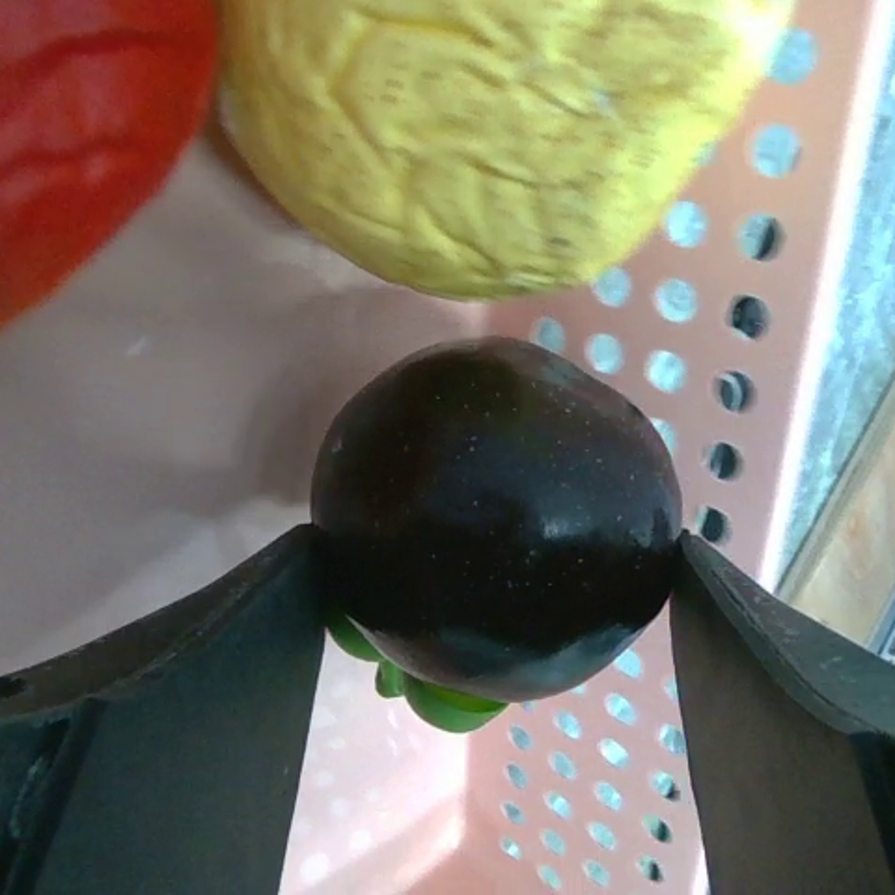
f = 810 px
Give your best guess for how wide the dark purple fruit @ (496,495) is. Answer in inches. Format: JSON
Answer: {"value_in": 2.3}
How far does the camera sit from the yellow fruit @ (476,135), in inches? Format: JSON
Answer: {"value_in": 3.6}
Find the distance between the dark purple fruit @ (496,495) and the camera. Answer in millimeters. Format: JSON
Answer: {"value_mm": 117}
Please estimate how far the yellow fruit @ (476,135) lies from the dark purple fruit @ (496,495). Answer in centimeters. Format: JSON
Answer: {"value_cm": 5.0}
